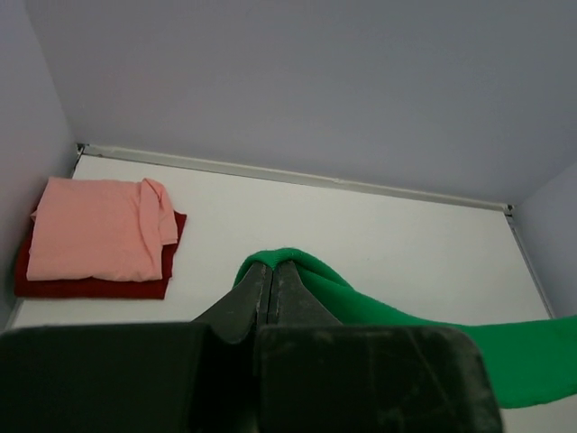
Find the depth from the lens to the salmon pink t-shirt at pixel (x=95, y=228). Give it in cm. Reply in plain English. The salmon pink t-shirt at pixel (x=95, y=228) has a depth from the camera of 62.0 cm.
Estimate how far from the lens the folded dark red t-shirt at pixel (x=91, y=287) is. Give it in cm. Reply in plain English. Measured from the camera, the folded dark red t-shirt at pixel (x=91, y=287) is 59.1 cm away.
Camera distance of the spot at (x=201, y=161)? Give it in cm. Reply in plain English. Relative to the camera, the spot at (x=201, y=161) sits at a depth of 83.5 cm.
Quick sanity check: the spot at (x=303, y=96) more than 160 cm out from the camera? Nope.
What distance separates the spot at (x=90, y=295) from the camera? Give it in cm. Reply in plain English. The depth at the spot at (x=90, y=295) is 59.2 cm.
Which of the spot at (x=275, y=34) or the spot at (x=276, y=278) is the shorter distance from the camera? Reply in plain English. In this photo, of the spot at (x=275, y=34) and the spot at (x=276, y=278), the one closer to the camera is the spot at (x=276, y=278).
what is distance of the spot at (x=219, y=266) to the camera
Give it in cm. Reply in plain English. The distance from the camera to the spot at (x=219, y=266) is 69.6 cm.
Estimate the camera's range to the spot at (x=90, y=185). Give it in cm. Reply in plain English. The z-distance from the camera to the spot at (x=90, y=185) is 66.9 cm.
